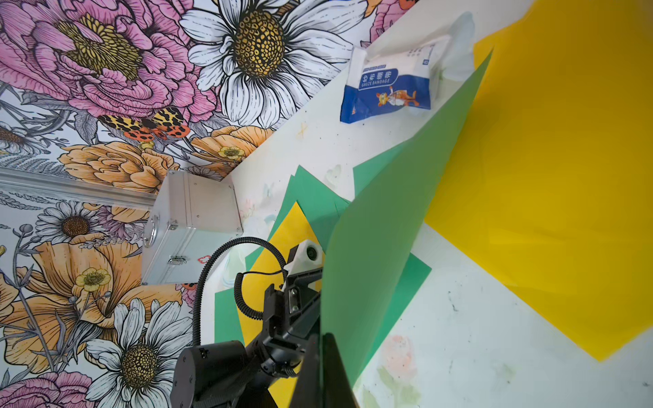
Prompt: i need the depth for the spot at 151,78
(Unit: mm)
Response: 383 millimeters.

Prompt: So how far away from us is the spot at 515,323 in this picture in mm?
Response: 206 millimeters.

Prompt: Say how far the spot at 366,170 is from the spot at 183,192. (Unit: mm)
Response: 428 millimeters.

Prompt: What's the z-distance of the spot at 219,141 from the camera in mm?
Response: 552 millimeters.

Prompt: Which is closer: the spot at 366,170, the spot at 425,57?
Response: The spot at 425,57.

